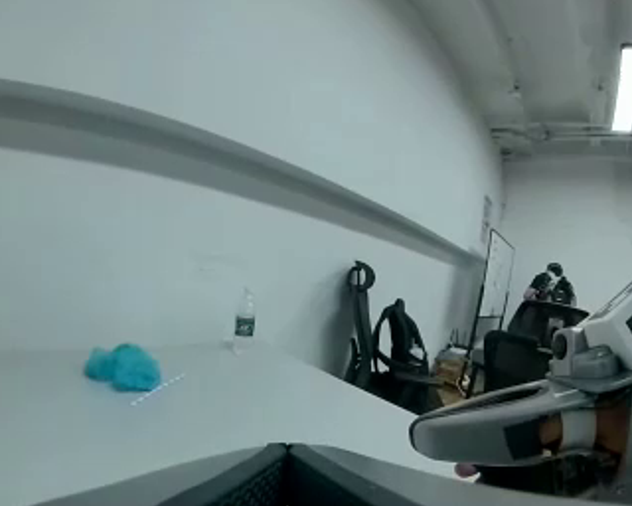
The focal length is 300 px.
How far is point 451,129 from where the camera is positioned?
244.5 centimetres

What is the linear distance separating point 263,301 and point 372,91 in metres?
1.272

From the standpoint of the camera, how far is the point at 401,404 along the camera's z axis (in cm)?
128.8

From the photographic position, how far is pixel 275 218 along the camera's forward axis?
1.332 meters

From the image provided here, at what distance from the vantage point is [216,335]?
1.127 metres

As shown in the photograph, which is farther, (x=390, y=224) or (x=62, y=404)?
(x=390, y=224)

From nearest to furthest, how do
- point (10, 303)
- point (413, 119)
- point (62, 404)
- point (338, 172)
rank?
point (62, 404) < point (10, 303) < point (338, 172) < point (413, 119)

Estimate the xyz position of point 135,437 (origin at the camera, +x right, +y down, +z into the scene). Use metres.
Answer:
(-0.297, 0.298, 0.375)

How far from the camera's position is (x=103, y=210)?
81.8cm

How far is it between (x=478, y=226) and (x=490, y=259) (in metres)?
0.519

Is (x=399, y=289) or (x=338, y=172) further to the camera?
(x=399, y=289)

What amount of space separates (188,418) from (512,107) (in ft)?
12.604

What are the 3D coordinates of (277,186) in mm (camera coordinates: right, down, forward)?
(-168, -298, 1330)

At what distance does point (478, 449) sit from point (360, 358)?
1459mm

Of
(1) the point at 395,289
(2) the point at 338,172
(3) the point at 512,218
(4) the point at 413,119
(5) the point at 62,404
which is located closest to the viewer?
(5) the point at 62,404

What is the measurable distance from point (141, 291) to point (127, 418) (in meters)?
0.575

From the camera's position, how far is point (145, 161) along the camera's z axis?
91.1 cm

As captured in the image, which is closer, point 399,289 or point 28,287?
point 28,287

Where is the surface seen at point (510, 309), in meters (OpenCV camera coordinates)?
(2.616, 0.663, 3.638)

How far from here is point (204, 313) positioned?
42.82 inches

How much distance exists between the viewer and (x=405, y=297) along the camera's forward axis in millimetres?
2313

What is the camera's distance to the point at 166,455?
1.167 feet

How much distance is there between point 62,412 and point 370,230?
174.9 centimetres
